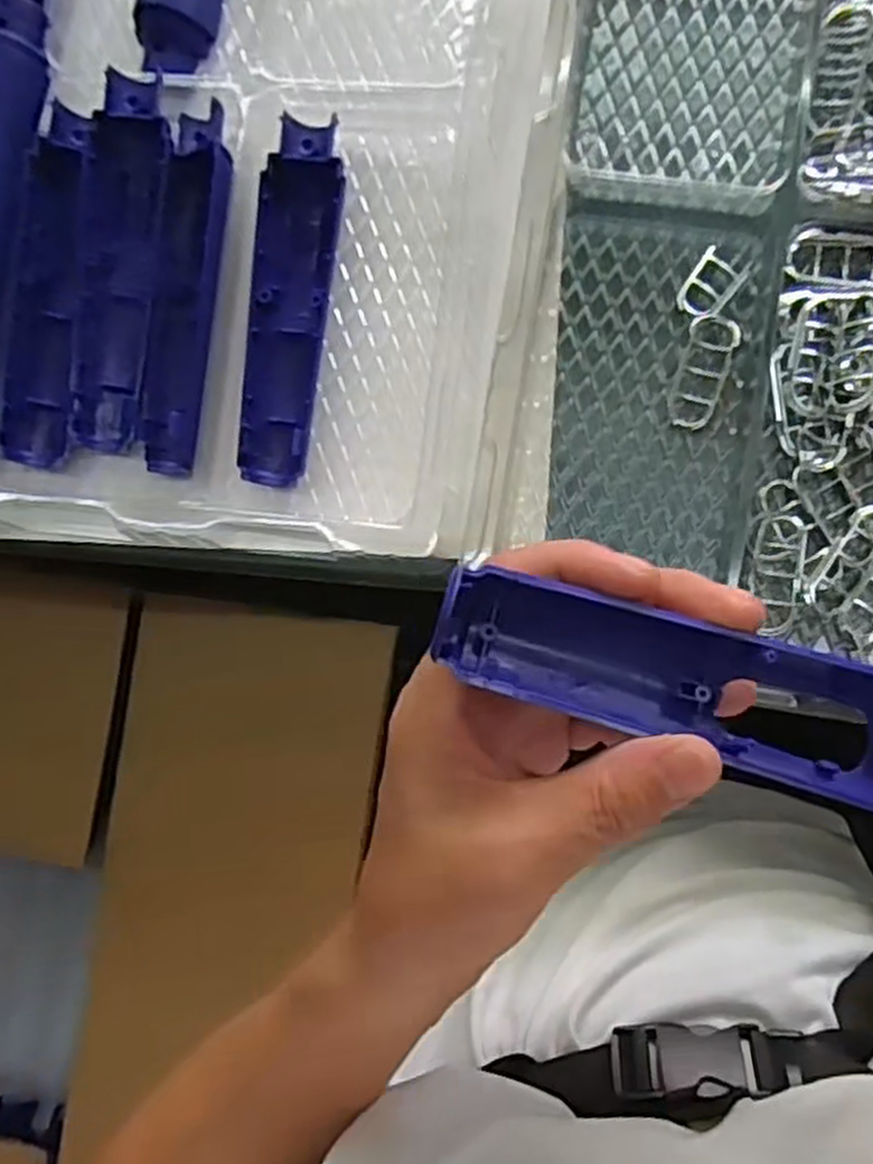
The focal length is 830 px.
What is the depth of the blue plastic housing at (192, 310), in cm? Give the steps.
Endpoints: (211, 103), (162, 475)
Physical size: about 17.6 cm
Apparent size = sqrt((211 - 162)^2 + (475 - 103)^2) = 375 px
Distance = focal length * physical size / apparent size = 830 * 17.6 / 375 = 39.0 cm
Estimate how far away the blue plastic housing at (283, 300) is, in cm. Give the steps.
Endpoints: (307, 126), (273, 489)
Physical size: about 17.2 cm
Apparent size = sqrt((307 - 273)^2 + (489 - 126)^2) = 365 px
Distance = focal length * physical size / apparent size = 830 * 17.2 / 365 = 39.1 cm
